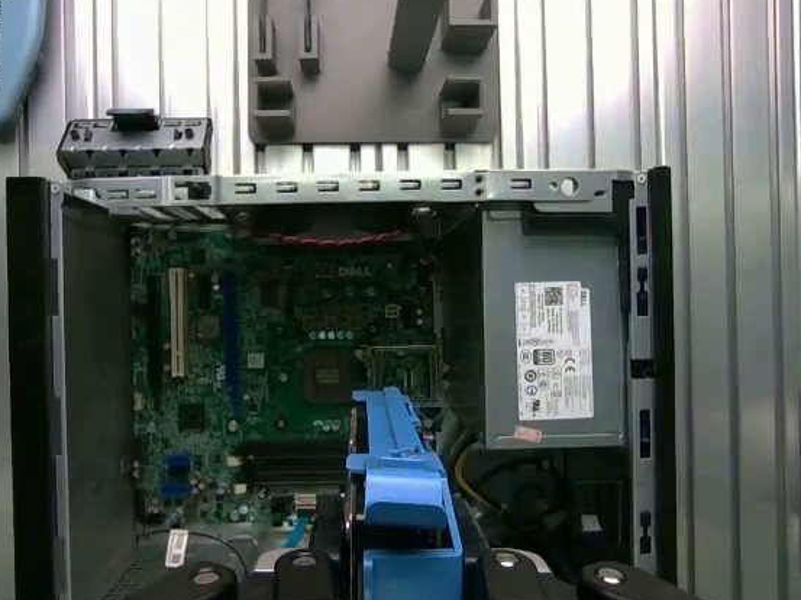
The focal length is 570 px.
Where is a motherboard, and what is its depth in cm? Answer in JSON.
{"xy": [257, 335], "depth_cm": 46.0}
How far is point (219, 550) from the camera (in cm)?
45.8
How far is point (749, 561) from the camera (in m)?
0.484
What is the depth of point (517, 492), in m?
0.470
